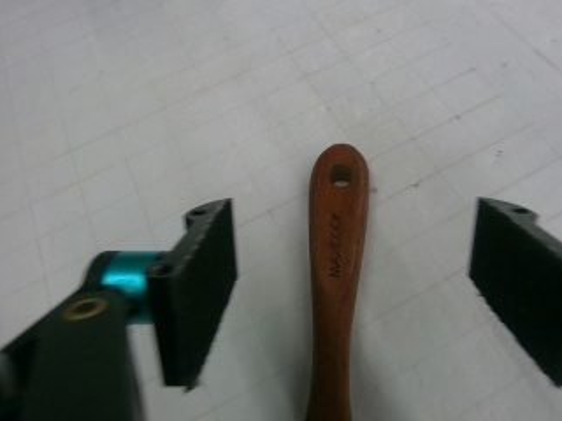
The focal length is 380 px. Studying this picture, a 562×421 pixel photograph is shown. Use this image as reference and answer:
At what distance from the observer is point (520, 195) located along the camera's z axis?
5.72 inches

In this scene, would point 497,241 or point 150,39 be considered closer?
point 497,241

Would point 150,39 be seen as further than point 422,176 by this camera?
Yes

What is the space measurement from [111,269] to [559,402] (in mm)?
138

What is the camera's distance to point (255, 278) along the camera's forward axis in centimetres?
15.0

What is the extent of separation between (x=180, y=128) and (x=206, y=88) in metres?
0.027

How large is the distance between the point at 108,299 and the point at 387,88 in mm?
154

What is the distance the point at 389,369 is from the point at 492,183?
0.085 metres

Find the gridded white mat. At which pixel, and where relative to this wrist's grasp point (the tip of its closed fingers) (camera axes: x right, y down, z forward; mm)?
(485, 79), offset (78, -68, 61)

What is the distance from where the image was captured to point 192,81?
0.201 meters

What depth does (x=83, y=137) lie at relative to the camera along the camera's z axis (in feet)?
0.645

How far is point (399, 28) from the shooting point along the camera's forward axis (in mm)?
195

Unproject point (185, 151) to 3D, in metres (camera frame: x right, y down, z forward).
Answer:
(-0.044, -0.027, 0.182)

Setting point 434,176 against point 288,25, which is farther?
point 288,25

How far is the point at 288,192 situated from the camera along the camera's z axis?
0.164 m

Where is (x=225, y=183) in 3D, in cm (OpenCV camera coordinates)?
(-2.4, -1.2, 17.1)

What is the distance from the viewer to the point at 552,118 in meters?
0.157

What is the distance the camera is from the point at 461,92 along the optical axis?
171 millimetres
